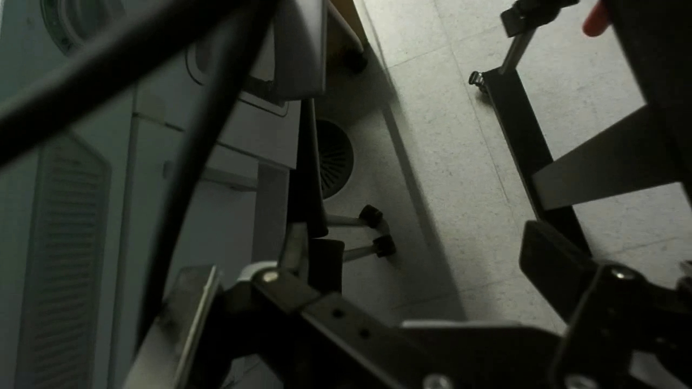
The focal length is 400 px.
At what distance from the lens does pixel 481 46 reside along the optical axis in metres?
1.034

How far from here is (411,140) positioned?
105.7 centimetres

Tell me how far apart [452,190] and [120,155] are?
2.840 ft

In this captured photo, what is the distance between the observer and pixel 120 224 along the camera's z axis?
25.9cm

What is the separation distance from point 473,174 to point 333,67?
1.574 feet

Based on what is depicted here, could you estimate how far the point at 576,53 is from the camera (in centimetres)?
97.5

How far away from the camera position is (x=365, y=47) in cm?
111.6

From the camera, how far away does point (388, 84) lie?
1.089m

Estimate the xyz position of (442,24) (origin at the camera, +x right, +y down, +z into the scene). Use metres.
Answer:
(0.261, -0.460, 1.067)

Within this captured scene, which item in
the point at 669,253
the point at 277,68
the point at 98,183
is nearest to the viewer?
the point at 98,183

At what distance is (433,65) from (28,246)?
1.018 m

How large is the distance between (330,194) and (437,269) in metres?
0.347

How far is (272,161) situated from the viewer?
0.483 m

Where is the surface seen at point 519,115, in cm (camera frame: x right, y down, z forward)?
(39.4, -17.9, 89.7)

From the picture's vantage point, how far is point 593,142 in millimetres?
536

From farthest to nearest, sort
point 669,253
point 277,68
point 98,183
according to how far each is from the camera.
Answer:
1. point 669,253
2. point 277,68
3. point 98,183

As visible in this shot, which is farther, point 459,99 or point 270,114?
point 459,99

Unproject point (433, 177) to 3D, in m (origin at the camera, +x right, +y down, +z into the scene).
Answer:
(0.230, -0.045, 1.030)

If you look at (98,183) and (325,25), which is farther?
(325,25)

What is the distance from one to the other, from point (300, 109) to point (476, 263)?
0.618m

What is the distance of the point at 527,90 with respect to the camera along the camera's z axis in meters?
0.995

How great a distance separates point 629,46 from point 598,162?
33.1 centimetres
